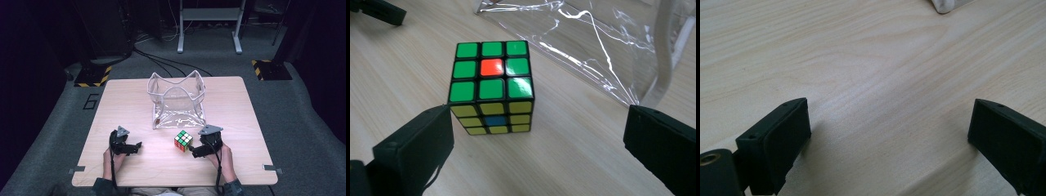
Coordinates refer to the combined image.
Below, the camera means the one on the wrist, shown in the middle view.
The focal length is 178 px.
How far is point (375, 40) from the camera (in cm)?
22.4
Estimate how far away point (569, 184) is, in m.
0.14
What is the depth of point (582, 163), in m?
0.15
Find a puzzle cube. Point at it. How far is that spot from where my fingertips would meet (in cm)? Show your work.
Where the fingertips would meet: at (536, 108), depth ≈ 11.2 cm
Puzzle cube: at (490, 87), depth ≈ 11.7 cm
Forward = object depth − fingertip depth = 11.7 − 11.2 = 0.5 cm
Right of the fingertips ≈ -3.0 cm
Down from the fingertips ≈ -1.3 cm
Straight-line distance = √(forward² + right² + down²) = √(0.5² + (-3.0)² + (-1.3)²) = 3.3 cm
